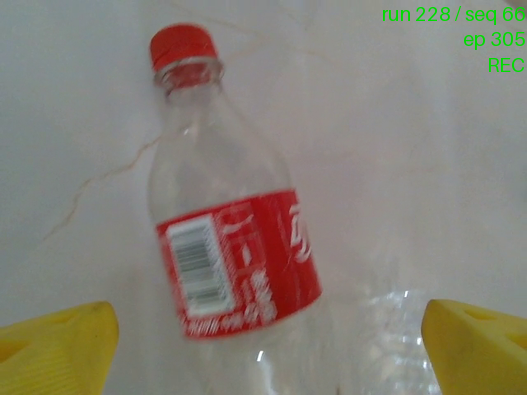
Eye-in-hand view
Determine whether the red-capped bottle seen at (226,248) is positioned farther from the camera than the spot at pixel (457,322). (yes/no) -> yes
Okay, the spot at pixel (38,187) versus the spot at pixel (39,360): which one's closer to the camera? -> That would be the spot at pixel (39,360).
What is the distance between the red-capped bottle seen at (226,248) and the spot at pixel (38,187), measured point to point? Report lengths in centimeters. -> My estimate is 10.7 cm.
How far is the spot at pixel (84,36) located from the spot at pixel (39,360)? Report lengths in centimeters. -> It comes to 16.6 cm.
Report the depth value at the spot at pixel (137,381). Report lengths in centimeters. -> It's roughly 15.3 cm from the lens.
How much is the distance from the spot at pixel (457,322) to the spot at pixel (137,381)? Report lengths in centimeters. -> Best guess: 14.3 cm.
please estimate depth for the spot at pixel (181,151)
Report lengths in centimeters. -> The spot at pixel (181,151) sits about 16.8 cm away.
